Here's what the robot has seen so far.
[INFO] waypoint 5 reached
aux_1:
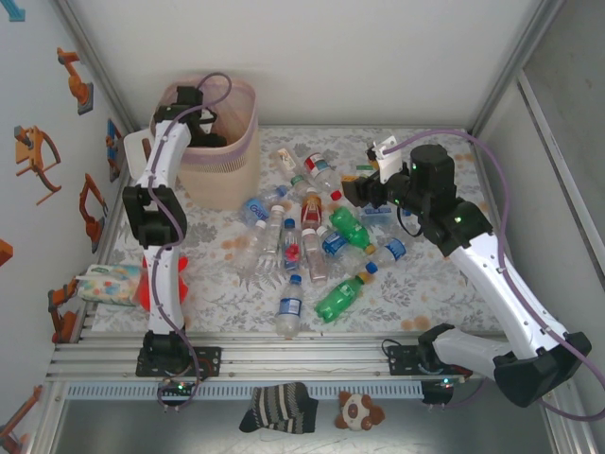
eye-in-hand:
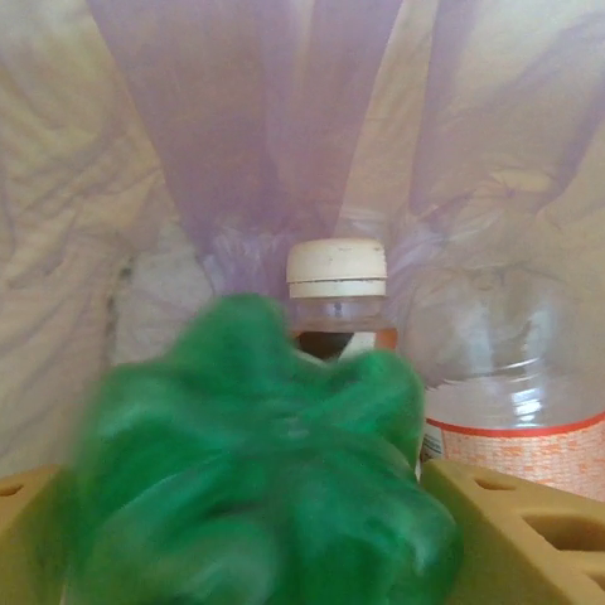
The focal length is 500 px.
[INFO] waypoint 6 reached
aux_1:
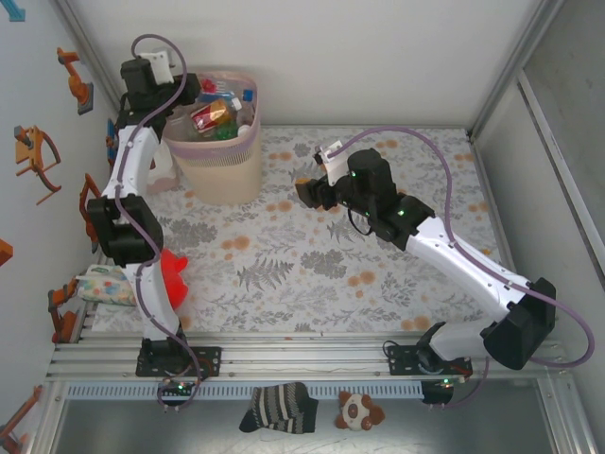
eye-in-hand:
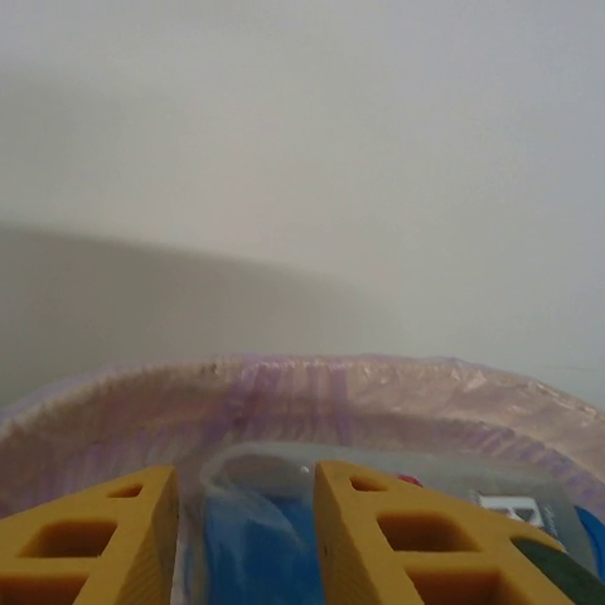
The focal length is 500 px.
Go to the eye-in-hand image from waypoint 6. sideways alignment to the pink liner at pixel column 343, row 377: right 2.9 cm
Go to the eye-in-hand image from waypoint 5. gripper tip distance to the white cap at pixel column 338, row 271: 8.5 cm
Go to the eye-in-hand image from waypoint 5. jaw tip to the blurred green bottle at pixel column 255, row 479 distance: 2.6 cm
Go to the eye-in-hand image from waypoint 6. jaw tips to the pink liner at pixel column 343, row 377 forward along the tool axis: 5.2 cm
